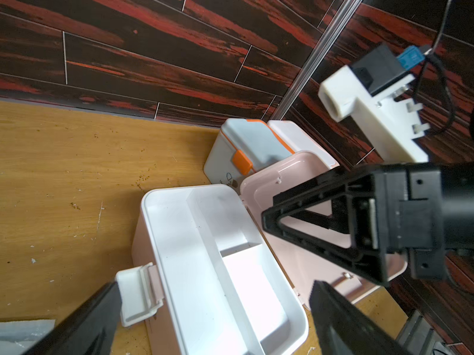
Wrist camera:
Q: lateral offset of the lid near (251,136) from the end effector's fingertips.
a: left by 9 cm b: right by 9 cm
Answer: b
How much does the wrist need to advance for the fingertips to be even with the white latch near (138,280)?
a: 8 cm b: 27 cm c: 14 cm
Answer: a
How far forward until the jaws are level with the lid near (251,136)?
a: 73 cm b: 37 cm
Answer: b
The white latch near (138,280), left or right of the fingertips, and how much?
a: right by 7 cm b: left by 7 cm
Answer: b
